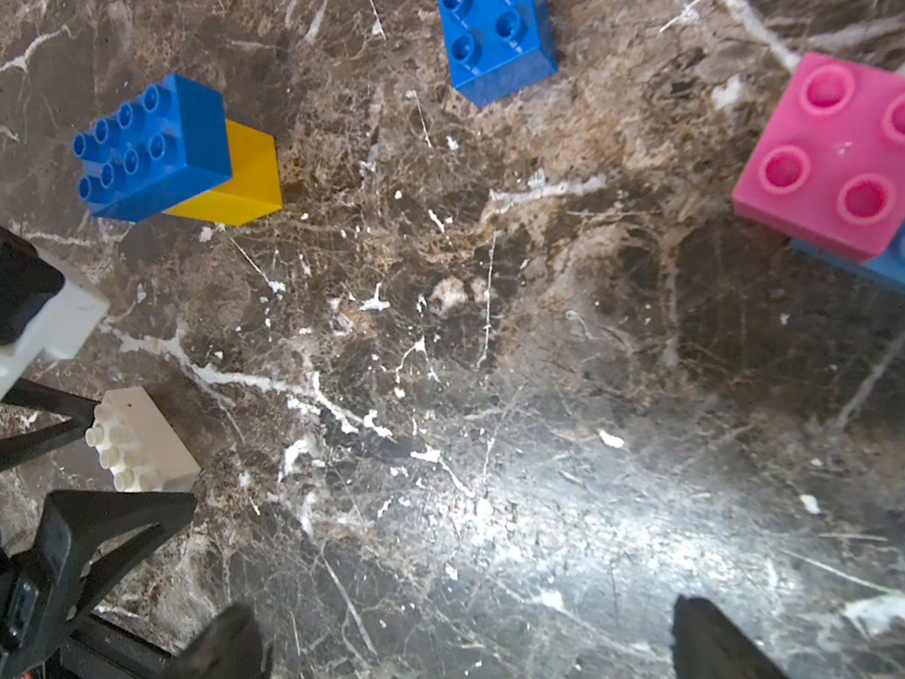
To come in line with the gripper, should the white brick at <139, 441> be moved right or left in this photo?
right
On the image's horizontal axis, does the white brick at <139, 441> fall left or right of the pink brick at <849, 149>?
left
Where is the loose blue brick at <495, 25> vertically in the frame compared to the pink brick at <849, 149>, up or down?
up
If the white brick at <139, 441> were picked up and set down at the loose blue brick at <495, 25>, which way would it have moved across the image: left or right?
right
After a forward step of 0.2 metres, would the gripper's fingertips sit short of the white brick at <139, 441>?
No.
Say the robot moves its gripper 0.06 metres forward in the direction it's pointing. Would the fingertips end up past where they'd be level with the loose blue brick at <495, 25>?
No.
